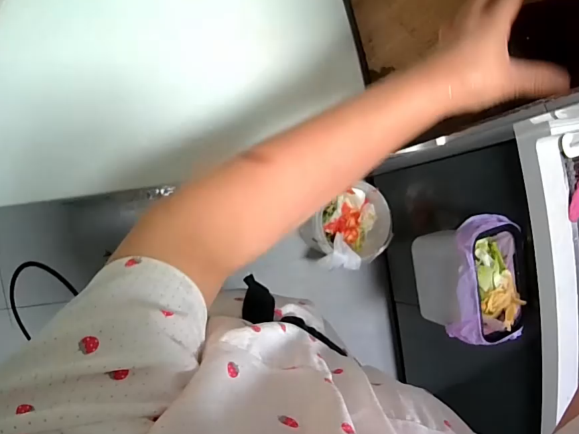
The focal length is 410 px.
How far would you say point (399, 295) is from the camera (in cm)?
135.2

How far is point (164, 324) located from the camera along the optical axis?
19.4 cm

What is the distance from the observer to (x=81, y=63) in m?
0.425

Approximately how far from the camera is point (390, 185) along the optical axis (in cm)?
130.6

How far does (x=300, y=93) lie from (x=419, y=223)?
0.819 meters

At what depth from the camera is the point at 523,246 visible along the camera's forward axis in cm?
79.2

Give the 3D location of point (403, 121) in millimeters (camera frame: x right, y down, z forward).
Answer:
(75, -62, 260)

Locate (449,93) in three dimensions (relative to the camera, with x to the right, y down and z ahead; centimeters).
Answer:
(10.7, -8.1, 25.2)

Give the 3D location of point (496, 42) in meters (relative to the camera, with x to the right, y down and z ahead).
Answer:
(0.149, -0.122, 0.249)

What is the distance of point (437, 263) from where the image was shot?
2.889ft

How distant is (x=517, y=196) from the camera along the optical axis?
779 millimetres

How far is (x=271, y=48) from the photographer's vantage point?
1.715ft

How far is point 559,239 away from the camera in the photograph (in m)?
0.716
